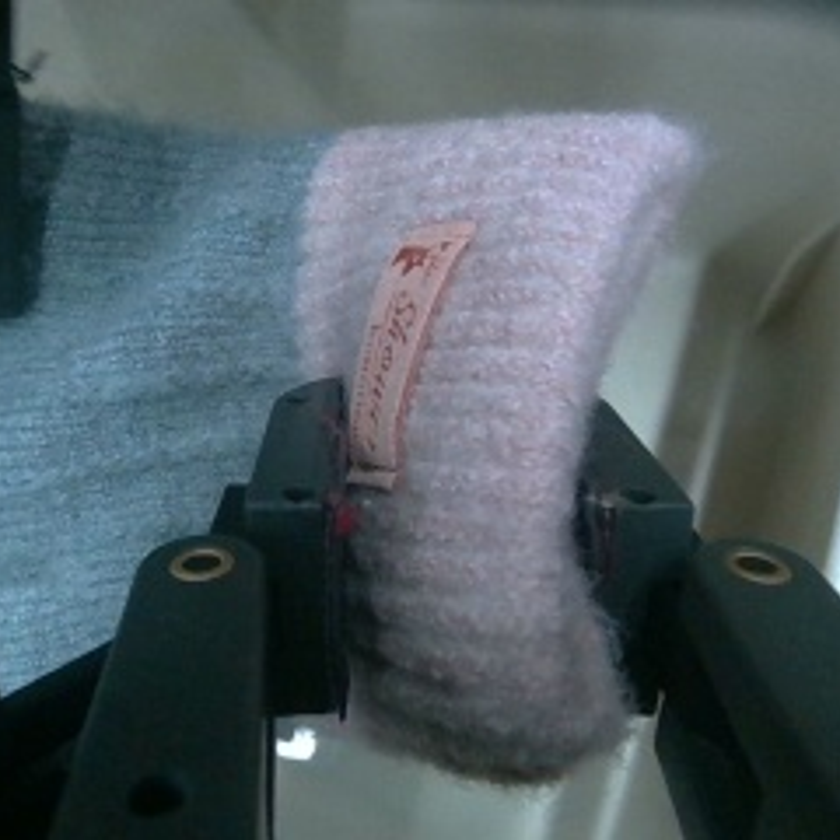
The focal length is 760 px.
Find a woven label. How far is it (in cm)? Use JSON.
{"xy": [418, 271], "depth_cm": 9.6}
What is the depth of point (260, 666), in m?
0.057
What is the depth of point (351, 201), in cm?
11.3
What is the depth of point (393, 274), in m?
0.098
